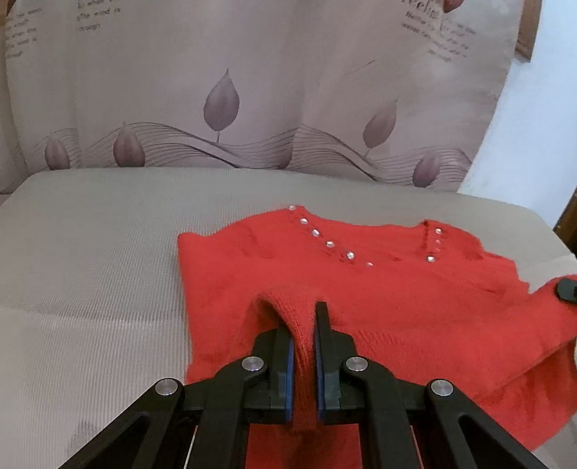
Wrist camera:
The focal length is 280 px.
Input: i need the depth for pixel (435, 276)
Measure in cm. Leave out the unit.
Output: 27.4
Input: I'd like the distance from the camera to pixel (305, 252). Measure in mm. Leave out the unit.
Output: 278
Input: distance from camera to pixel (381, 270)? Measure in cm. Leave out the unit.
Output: 27.3
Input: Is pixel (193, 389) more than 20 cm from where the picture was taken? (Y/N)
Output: N.
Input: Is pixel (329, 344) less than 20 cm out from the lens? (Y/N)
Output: Y.
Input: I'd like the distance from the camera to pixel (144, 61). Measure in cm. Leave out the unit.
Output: 28.5
